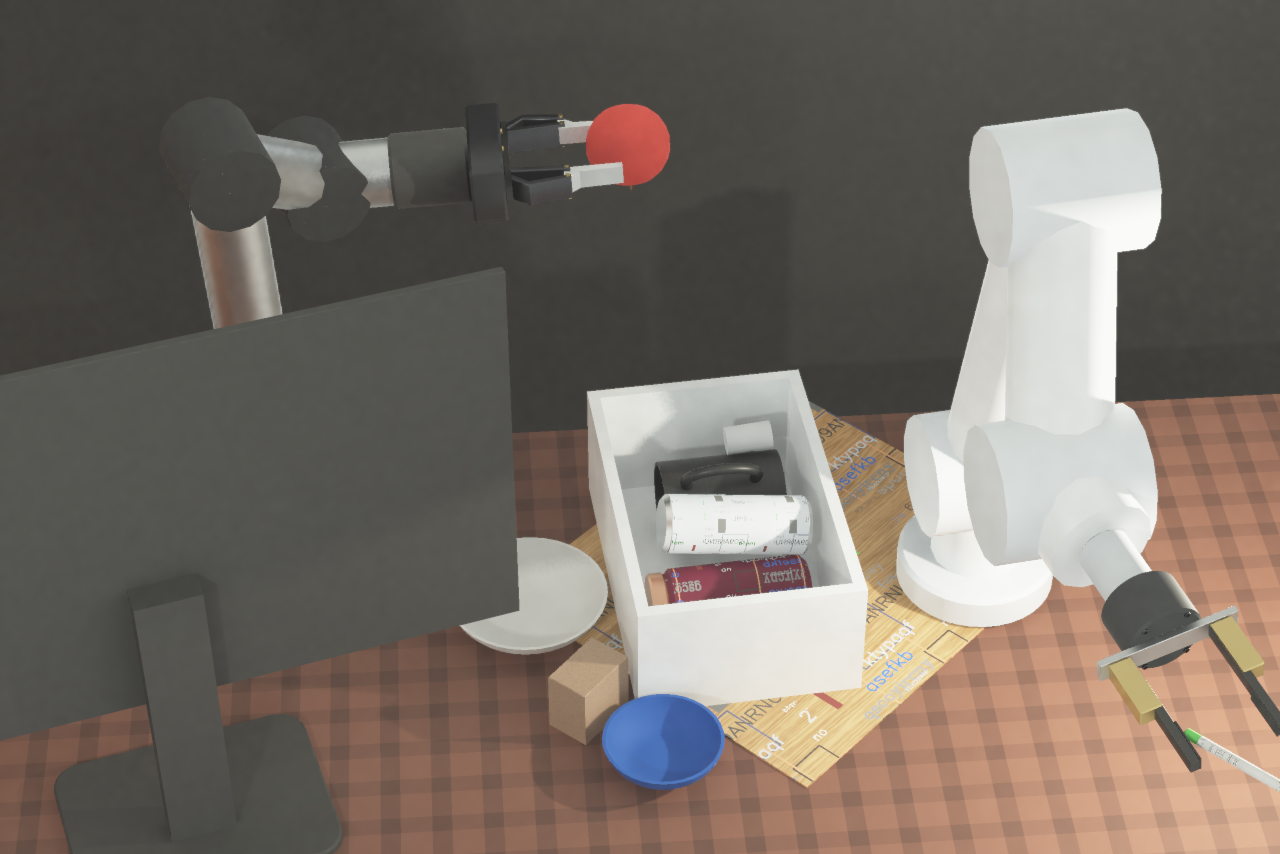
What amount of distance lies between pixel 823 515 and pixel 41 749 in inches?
28.26

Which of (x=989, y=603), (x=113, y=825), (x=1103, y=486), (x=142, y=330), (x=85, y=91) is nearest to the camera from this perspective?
(x=1103, y=486)

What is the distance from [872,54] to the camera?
9.530ft

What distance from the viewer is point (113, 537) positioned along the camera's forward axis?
2.15 meters

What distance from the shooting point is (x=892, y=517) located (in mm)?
2652

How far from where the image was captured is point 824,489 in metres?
2.50

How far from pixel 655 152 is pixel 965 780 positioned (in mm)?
620

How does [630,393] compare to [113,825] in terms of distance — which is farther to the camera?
[630,393]

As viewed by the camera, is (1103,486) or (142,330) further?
(142,330)

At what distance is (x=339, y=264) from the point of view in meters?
3.03

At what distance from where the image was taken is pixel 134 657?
87.84 inches

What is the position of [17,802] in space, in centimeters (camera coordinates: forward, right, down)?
(238.7, -53.0, 32.0)

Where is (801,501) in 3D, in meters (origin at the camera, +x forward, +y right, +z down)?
(2.510, 0.144, 0.067)

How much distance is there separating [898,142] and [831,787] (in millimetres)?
851

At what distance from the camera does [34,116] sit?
287.7 cm

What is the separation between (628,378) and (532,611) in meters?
0.66

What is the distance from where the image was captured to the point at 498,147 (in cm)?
250.4
